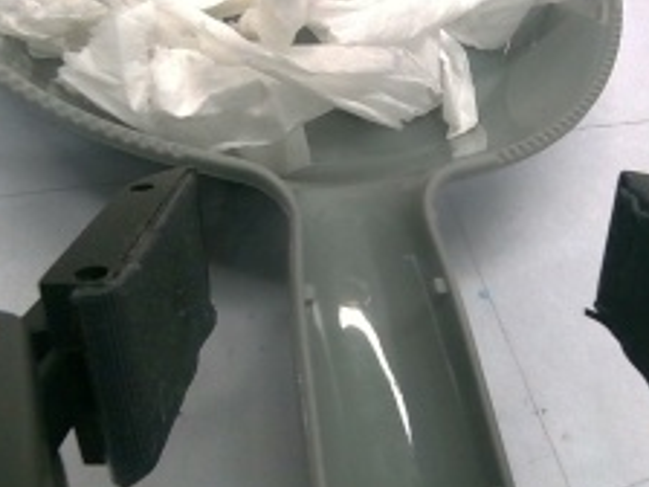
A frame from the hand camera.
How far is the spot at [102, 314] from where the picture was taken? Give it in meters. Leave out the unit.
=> 0.06
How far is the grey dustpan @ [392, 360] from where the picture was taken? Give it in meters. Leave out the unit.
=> 0.09
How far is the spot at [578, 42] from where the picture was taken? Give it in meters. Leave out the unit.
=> 0.16
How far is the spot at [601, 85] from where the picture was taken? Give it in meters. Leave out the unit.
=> 0.14
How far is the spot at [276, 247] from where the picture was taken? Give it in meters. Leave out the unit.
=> 0.14
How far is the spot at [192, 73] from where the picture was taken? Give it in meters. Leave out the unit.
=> 0.12
